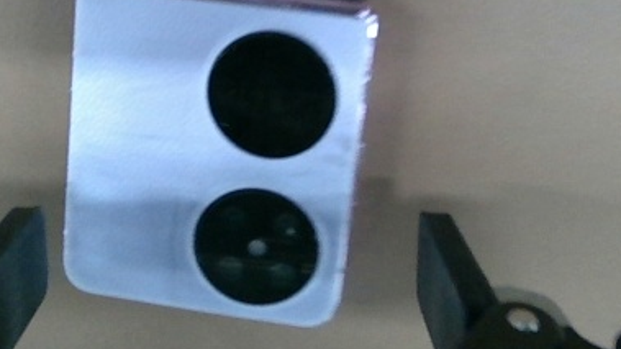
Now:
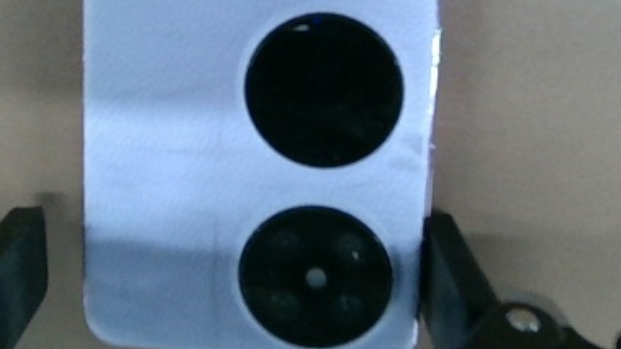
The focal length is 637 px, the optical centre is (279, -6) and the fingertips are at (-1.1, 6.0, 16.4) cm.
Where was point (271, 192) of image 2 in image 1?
[224, 175]
